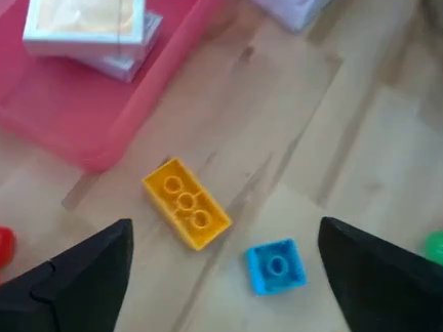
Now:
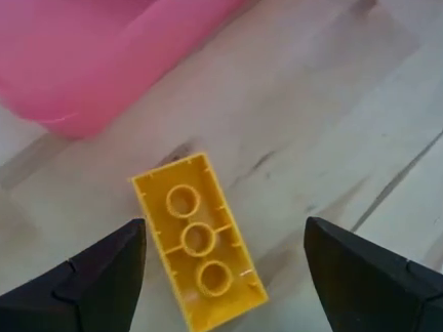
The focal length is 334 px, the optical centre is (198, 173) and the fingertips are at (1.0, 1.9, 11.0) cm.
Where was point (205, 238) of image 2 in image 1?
[190, 200]
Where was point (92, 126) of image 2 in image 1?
[113, 159]
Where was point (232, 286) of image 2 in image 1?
[211, 221]
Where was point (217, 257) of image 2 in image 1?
[199, 208]
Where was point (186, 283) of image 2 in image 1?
[186, 225]
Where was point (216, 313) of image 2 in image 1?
[206, 236]
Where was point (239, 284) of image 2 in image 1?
[214, 219]
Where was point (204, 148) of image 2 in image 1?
[176, 157]
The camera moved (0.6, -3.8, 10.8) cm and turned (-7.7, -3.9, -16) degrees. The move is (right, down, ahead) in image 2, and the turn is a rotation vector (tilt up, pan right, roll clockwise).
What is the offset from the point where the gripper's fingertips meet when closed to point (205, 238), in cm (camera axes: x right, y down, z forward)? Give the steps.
Match in image 1: (190, 200)
Lens distortion: small
Corrected for the turn = (190, 200) rotated by (7.7, 3.9, 16) degrees = (212, 156)
Parallax in y = 156 - 238 = -82 px
Pixels from centre = 156 - 173 = -17 px
Depth = (focal length * move down - pixels from centre * move ahead) / parallax = (334 * (-3.8) - (-17) * 10.8) / (-82) = (-1269.2 - (-183.6)) / (-82) = -1085.6 / (-82) = 13.2 cm
Right of the camera = (x - centre x) * depth / focal length = (205 - 198) * 13.2 / 334 = 0.3 cm
Down from the camera = (y - centre y) * depth / focal length = (238 - 173) * 13.2 / 334 = 2.6 cm
From the fingertips = (right, down, depth) - fingertips = (0.3, 2.6, 13.2) - (1.0, 1.9, 11.0) = (-0.7, 0.7, 2.2) cm
Would the fingertips close on that exact spot? no
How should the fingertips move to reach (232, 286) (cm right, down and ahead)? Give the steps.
Match in image 1: (211, 221)
Lens distortion: small
Corrected for the turn = (211, 221) rotated by (7.7, 3.9, 16) degrees = (226, 181)
Parallax in y = 181 - 286 = -105 px
Pixels from centre = 181 - 173 = 8 px
Depth = (focal length * move down - pixels from centre * move ahead) / parallax = (334 * (-3.8) - 8 * 10.8) / (-105) = (-1269.2 - 86.4) / (-105) = -1355.6 / (-105) = 12.9 cm
Right of the camera = (x - centre x) * depth / focal length = (232 - 198) * 12.9 / 334 = 1.3 cm
Down from the camera = (y - centre y) * depth / focal length = (286 - 173) * 12.9 / 334 = 4.4 cm
From the fingertips = (right, down, depth) - fingertips = (1.3, 4.4, 12.9) - (1.0, 1.9, 11.0) = (0.3, 2.5, 1.9) cm
Would the fingertips close on that exact spot? no
